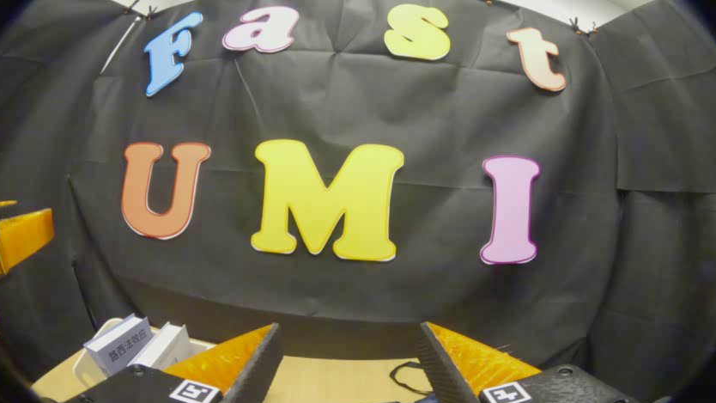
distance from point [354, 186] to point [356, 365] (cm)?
Roughly 55.7 cm in a straight line.
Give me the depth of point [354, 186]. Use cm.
Estimated at 67.1 cm.
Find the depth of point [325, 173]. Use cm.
About 67.9 cm from the camera.
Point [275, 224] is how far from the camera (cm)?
Depth: 67.1 cm.
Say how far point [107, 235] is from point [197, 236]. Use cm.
It comes to 36.6 cm.
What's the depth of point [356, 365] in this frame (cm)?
66.8 cm or so.
